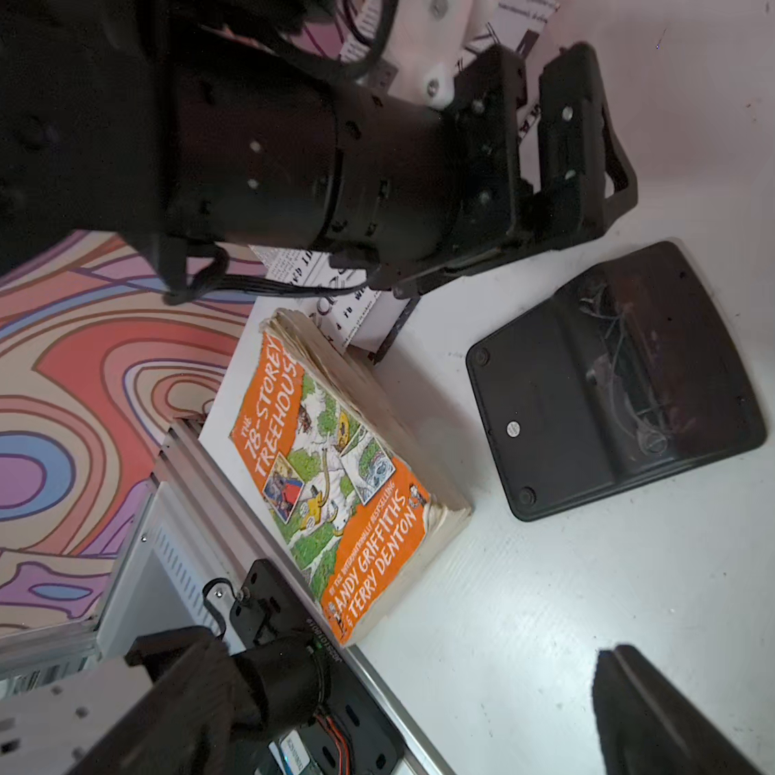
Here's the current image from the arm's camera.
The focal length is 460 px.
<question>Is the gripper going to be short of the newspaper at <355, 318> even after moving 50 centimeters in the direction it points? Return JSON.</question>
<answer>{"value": false}</answer>
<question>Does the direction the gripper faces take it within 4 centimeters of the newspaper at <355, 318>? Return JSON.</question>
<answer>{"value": false}</answer>
